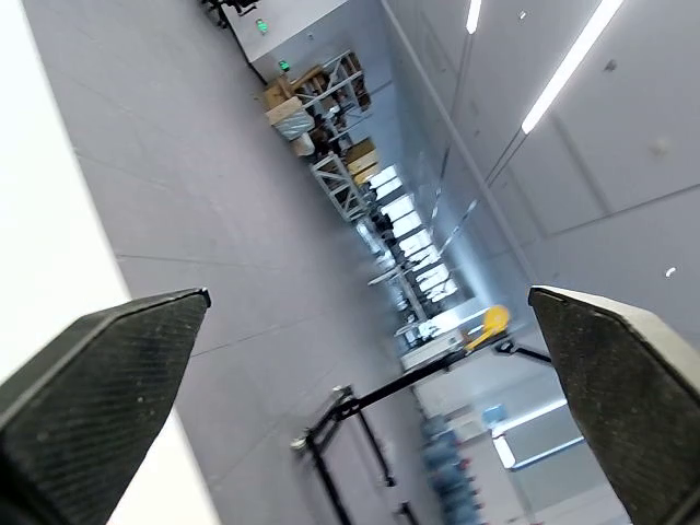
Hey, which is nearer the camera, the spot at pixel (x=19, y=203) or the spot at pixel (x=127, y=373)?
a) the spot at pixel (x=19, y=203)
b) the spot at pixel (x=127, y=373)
b
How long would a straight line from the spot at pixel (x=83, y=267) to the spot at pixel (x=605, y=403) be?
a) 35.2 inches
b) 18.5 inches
b
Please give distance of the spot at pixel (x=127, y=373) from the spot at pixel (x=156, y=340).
0.4 inches
